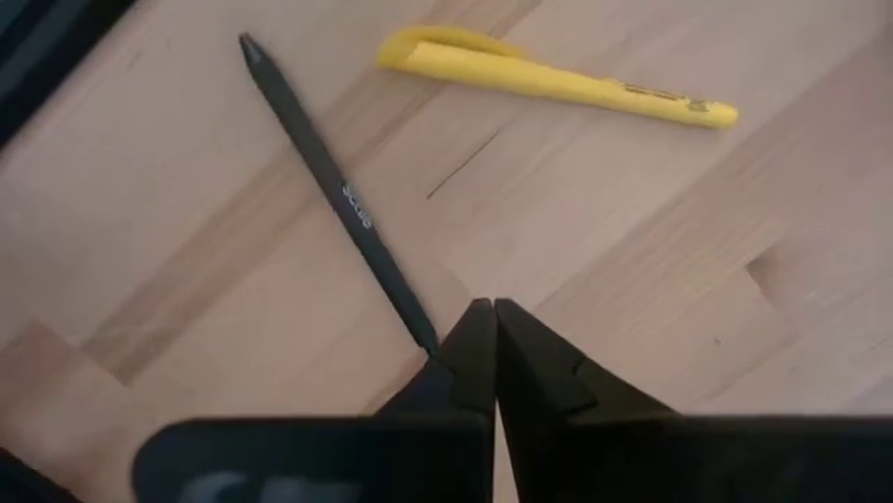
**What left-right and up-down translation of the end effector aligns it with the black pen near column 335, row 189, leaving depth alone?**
0.047 m left, then 0.021 m up

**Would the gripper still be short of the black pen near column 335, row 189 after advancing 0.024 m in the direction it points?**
yes

